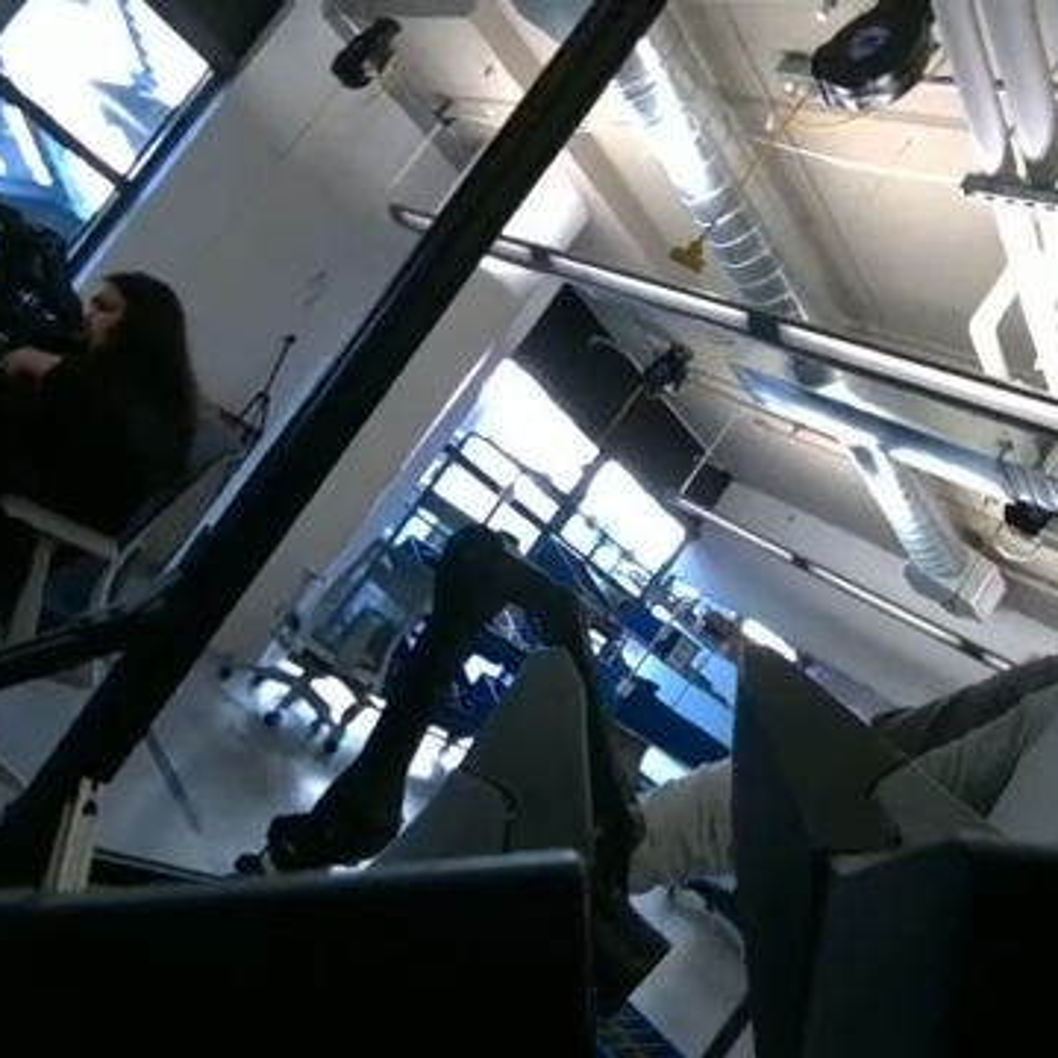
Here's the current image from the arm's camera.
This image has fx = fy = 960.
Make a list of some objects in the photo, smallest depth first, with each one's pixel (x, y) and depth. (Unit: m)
silver ventilation duct: [662, 86], 3.096 m
black ceiling camera: [1027, 518], 4.117 m
black ceiling camera: [362, 60], 4.366 m
window: [459, 489], 4.999 m
window: [515, 412], 5.064 m
window: [618, 504], 5.300 m
black ceiling camera: [665, 374], 5.365 m

